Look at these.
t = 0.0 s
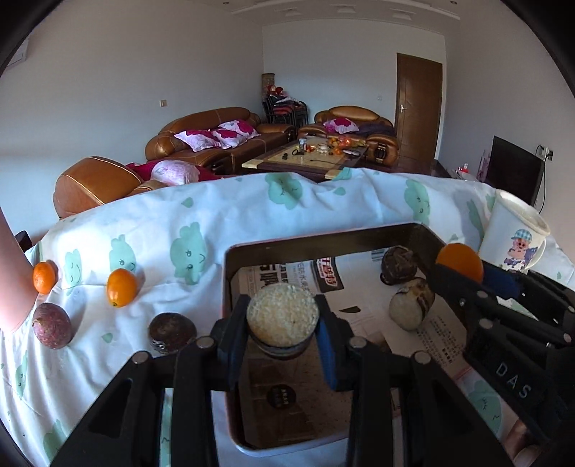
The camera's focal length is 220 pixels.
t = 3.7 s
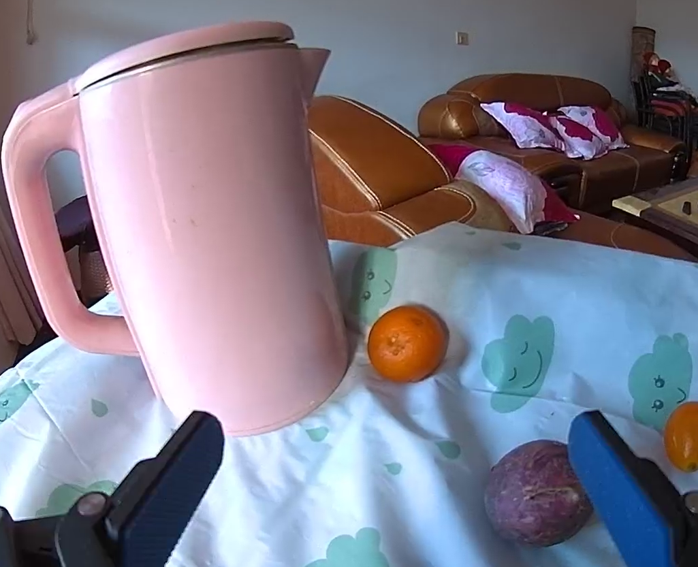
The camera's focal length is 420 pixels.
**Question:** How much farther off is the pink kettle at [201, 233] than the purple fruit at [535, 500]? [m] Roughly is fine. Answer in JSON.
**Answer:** {"estimate_m": 0.05}

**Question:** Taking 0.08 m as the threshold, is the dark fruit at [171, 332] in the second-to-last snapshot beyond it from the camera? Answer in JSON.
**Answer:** {"estimate": true}

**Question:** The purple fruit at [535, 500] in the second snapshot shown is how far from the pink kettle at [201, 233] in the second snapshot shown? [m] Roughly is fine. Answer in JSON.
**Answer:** {"estimate_m": 0.18}

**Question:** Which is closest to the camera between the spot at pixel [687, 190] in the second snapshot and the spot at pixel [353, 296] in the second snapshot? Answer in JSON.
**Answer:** {"estimate": "spot at pixel [353, 296] in the second snapshot"}

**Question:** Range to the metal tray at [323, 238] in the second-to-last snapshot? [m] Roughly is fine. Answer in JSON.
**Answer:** {"estimate_m": 0.19}

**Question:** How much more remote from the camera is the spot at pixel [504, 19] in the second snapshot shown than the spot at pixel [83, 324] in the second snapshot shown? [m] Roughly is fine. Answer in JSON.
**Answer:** {"estimate_m": 2.17}

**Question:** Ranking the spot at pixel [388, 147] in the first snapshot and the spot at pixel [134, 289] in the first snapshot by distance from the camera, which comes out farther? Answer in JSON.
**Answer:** {"estimate": "spot at pixel [388, 147] in the first snapshot"}

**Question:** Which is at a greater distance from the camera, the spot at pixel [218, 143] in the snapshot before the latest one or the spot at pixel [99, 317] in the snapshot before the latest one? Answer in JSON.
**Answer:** {"estimate": "spot at pixel [218, 143] in the snapshot before the latest one"}

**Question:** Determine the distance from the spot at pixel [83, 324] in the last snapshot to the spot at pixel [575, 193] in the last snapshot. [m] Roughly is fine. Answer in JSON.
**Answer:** {"estimate_m": 2.23}

